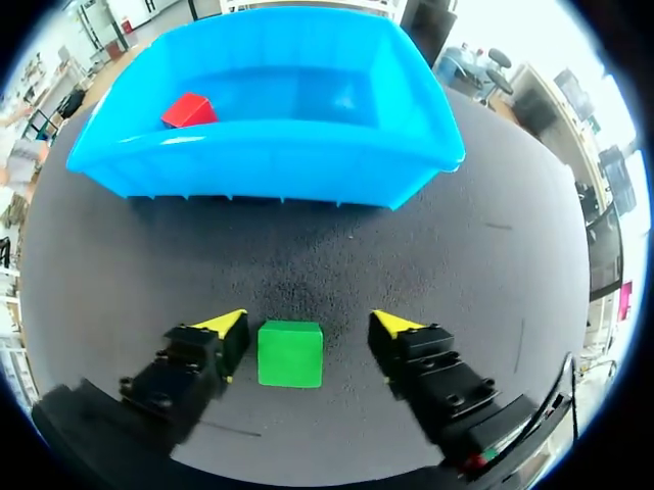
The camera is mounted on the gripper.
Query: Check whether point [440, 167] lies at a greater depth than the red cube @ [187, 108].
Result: No
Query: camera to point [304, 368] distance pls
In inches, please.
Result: 3.4in
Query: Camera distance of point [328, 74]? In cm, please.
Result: 16.6cm
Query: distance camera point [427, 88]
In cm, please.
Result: 8.1cm
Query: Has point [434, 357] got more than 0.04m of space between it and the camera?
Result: Yes
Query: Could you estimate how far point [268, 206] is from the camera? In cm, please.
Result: 13.3cm
